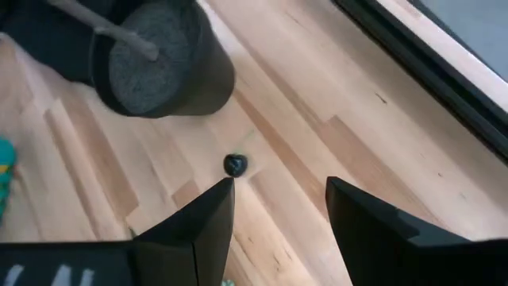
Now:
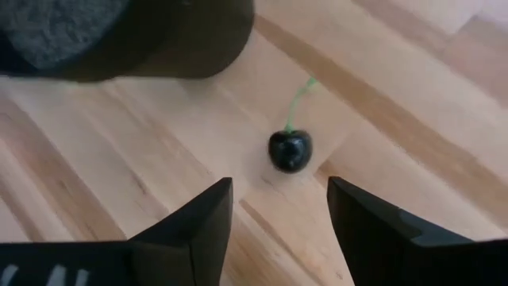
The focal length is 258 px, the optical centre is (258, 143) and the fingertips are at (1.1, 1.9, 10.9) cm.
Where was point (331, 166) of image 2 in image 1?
[257, 179]
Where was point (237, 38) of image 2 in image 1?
[223, 98]
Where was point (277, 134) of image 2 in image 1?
[229, 155]
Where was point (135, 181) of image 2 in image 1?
[150, 166]
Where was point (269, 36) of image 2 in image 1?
[239, 101]
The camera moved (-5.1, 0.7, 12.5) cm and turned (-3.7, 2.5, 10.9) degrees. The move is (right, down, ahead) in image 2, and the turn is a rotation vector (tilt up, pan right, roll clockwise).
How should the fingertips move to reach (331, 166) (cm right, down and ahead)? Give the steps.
Same point in image 1: (257, 179)
Lens distortion: small
Corrected for the turn = (257, 179) rotated by (3.7, -2.5, -10.9) degrees = (251, 163)
Shift in x = 251 - 331 = -80 px
Pixels from centre = 251 - 258 = -7 px
Depth = (focal length · move right - pixels from centre · move ahead) / shift = (258 · (-5.1) - (-7) · 12.5) / (-80) = (-1315.8 - (-87.5)) / (-80) = -1228.3 / (-80) = 15.4 cm
Right of the camera = (x - centre x) · depth / focal length = (331 - 258) · 15.4 / 258 = 4.4 cm
Down from the camera = (y - centre y) · depth / focal length = (166 - 143) · 15.4 / 258 = 1.4 cm
From the fingertips = (right, down, depth) - fingertips = (4.4, 1.4, 15.4) - (1.1, 1.9, 10.9) = (3.3, -0.5, 4.5) cm
Would closing now pinch that exact spot? no
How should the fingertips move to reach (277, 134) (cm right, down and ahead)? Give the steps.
Same point in image 1: (229, 155)
Lens distortion: small
Corrected for the turn = (229, 155) rotated by (3.7, -2.5, -10.9) degrees = (219, 145)
Shift in x = 219 - 277 = -58 px
Pixels from centre = 219 - 258 = -39 px
Depth = (focal length · move right - pixels from centre · move ahead) / shift = (258 · (-5.1) - (-39) · 12.5) / (-58) = (-1315.8 - (-487.5)) / (-58) = -828.3 / (-58) = 14.3 cm
Right of the camera = (x - centre x) · depth / focal length = (277 - 258) · 14.3 / 258 = 1.1 cm
Down from the camera = (y - centre y) · depth / focal length = (134 - 143) · 14.3 / 258 = -0.5 cm
From the fingertips = (right, down, depth) - fingertips = (1.1, -0.5, 14.3) - (1.1, 1.9, 10.9) = (0.0, -2.4, 3.4) cm
Would closing now pinch that exact spot? no
